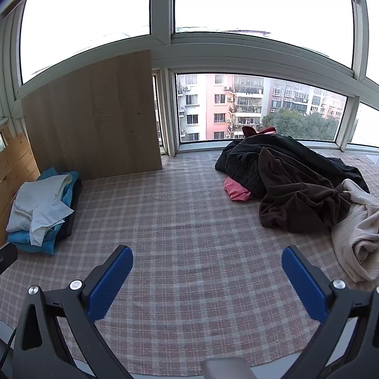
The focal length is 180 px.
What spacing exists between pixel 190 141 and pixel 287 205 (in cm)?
46.5

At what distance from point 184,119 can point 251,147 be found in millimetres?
288

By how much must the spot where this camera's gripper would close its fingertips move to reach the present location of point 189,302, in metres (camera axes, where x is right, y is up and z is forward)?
(-0.018, -0.170, 0.159)

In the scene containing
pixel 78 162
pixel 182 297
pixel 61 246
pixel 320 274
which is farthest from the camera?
pixel 78 162

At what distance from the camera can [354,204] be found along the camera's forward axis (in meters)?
0.32

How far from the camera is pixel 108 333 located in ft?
0.76

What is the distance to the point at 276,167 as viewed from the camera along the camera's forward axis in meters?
0.42

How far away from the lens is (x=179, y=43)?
42.1 cm

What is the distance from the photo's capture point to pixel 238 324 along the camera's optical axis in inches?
9.59

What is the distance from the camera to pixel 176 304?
0.934 ft

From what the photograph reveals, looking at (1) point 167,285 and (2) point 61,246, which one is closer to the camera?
(1) point 167,285

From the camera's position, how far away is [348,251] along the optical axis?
24.6 cm

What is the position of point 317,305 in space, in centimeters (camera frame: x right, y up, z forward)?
(5.7, -5.4, 5.4)

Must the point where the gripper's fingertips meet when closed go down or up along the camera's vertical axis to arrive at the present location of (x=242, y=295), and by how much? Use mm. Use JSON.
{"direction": "down", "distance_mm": 162}

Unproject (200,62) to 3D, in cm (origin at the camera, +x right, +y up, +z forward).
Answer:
(2.3, 39.3, 45.3)

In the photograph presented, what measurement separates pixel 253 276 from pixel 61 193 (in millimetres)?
558

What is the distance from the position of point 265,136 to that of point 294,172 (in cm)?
16.0

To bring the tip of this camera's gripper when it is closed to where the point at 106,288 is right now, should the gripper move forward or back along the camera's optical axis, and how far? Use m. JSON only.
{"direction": "back", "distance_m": 0.052}

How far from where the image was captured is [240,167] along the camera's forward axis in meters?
0.50

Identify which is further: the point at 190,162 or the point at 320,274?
the point at 190,162

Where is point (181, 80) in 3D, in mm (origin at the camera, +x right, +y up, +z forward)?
(-34, 381, 547)

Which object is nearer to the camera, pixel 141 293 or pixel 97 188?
pixel 141 293

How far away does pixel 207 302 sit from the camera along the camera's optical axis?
0.28 meters

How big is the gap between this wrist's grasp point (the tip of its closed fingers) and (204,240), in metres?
0.28

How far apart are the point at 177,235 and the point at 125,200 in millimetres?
212

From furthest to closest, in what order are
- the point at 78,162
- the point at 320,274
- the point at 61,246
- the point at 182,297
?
the point at 78,162
the point at 61,246
the point at 182,297
the point at 320,274

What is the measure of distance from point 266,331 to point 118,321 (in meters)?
0.28
